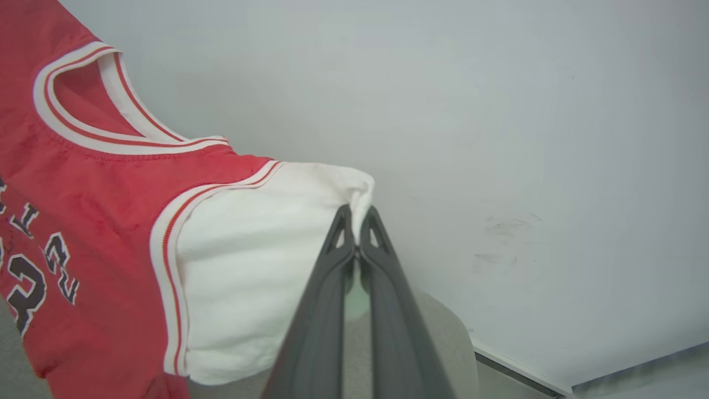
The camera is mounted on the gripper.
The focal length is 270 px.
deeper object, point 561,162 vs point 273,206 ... point 561,162
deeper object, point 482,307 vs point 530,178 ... point 482,307
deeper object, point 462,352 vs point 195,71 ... point 195,71
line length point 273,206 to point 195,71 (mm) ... 560
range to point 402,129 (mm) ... 496
